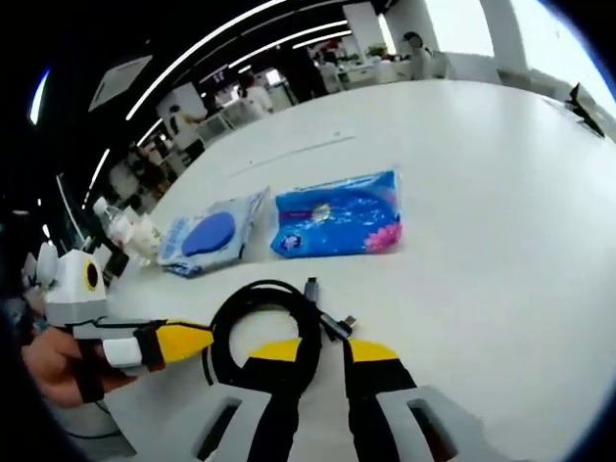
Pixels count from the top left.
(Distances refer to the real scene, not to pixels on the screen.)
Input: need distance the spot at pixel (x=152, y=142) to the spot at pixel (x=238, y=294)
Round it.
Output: 181 inches
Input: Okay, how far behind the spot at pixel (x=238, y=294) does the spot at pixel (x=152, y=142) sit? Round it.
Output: 112 inches
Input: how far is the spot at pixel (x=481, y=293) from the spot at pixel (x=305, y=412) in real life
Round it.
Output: 6 inches
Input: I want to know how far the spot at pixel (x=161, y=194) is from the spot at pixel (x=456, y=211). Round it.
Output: 170 inches
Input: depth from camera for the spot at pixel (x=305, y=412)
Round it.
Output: 4 inches
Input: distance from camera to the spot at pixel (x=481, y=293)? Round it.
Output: 4 inches
